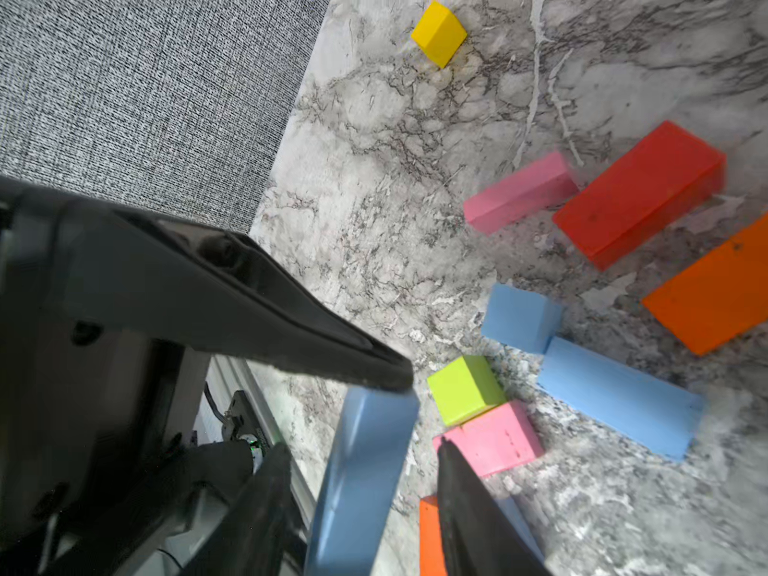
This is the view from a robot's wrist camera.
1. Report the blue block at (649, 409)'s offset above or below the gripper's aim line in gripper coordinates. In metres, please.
0.026 metres down
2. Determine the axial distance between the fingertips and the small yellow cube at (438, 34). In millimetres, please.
273 millimetres
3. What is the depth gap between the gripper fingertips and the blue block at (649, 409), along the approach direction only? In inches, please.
1.7 inches
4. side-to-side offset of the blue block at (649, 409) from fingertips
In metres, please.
0.128 metres right
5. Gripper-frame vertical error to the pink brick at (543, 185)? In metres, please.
0.050 metres up
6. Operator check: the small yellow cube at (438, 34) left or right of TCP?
right
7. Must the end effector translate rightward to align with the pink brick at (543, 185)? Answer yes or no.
yes
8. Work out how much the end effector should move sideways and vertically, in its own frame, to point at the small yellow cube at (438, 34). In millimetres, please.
61 millimetres right, 139 millimetres up
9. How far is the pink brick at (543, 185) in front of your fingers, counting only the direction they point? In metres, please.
0.127 metres
